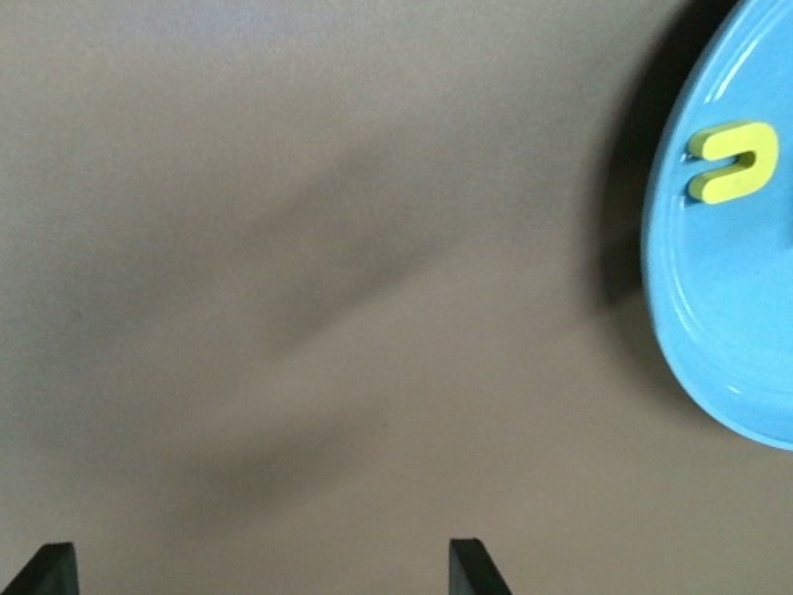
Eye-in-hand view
Which gripper-frame move puts the fingers right at the yellow letter (metres)?

right 0.155 meters, up 0.109 meters and forward 0.044 meters

Lateral shift needed to align the end effector with the light blue plate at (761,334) (metres)?

right 0.180 meters

wrist cam says up or down from the gripper's centerline for the light blue plate?

up

depth from camera for the light blue plate
[metres]

0.231 meters

